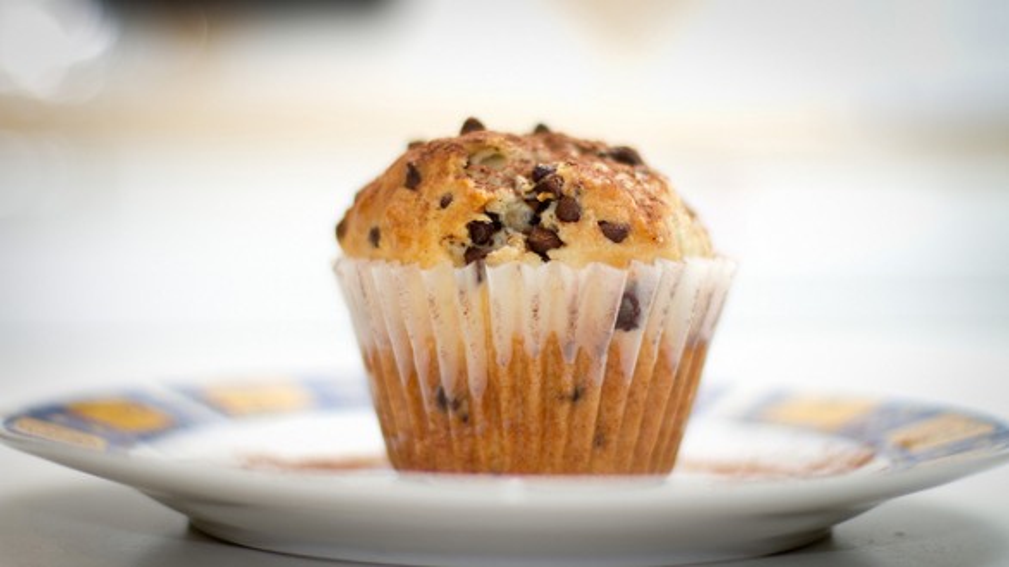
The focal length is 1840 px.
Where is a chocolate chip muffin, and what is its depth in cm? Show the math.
Position in the image: (529, 305)
Opposite edges: (336, 230), (698, 371)
Size in the image = sqrt((698 - 336)^2 + (371 - 230)^2) = 388 px
Physical size ≈ 7.0 cm
Distance = focal length * physical size / size in the image = 1840 * 7.0 / 388 = 33.2 cm
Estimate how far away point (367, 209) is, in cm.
34.5
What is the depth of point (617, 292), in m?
0.326
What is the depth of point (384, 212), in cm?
33.8
